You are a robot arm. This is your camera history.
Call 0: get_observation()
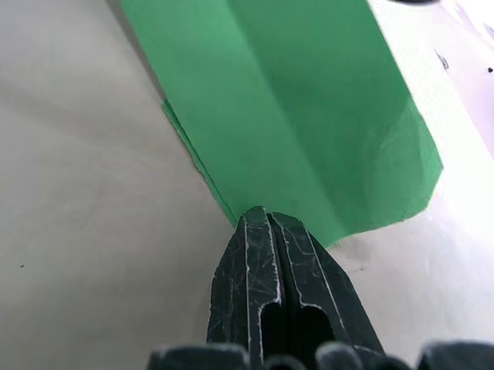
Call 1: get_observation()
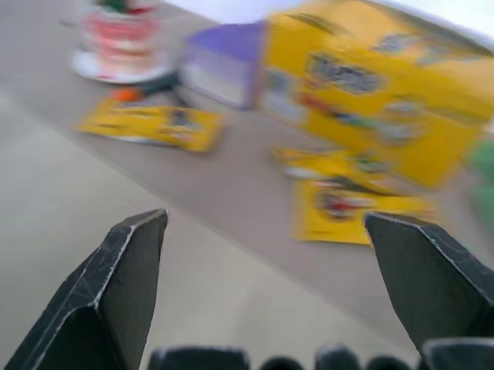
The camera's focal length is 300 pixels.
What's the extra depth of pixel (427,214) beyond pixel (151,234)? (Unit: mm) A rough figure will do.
189 mm.
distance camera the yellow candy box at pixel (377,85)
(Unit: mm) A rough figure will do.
299 mm.
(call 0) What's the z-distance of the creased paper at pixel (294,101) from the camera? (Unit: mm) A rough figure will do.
119 mm.
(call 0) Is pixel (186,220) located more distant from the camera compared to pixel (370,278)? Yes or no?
No.
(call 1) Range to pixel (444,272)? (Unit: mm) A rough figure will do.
67 mm.
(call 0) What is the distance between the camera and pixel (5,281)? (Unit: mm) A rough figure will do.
68 mm.
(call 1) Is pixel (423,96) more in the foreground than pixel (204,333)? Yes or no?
No.
